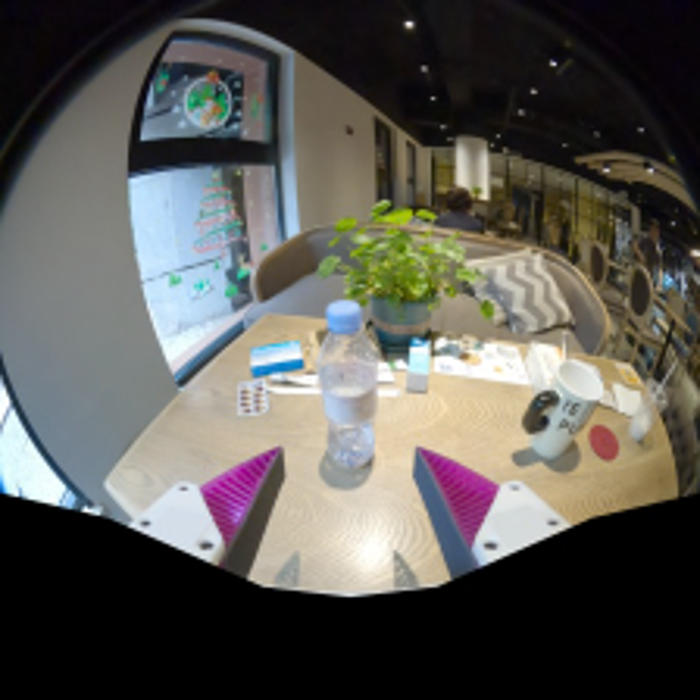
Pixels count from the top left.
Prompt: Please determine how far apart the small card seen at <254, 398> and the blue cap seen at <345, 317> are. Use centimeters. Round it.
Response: 30 cm

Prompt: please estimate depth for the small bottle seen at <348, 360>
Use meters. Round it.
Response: 0.26 m

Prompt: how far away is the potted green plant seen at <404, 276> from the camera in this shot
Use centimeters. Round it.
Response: 48 cm

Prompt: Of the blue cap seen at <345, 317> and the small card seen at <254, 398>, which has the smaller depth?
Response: the blue cap

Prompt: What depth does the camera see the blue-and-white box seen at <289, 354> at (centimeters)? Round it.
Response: 53 cm

